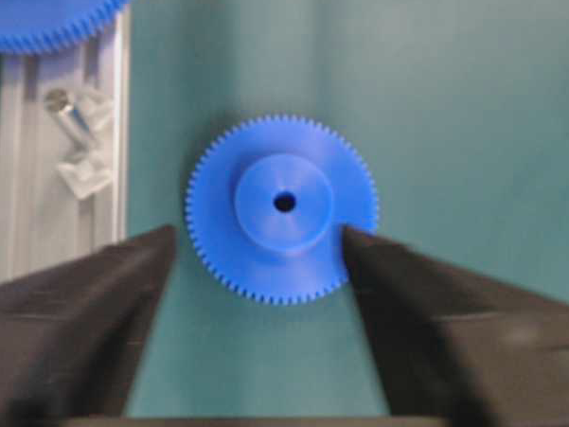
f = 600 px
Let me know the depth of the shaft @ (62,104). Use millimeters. 265 mm
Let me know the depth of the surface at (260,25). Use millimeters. 361 mm
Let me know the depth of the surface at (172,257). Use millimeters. 168 mm
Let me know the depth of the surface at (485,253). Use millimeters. 328 mm
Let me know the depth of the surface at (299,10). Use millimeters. 361 mm
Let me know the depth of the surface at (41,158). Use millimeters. 323 mm
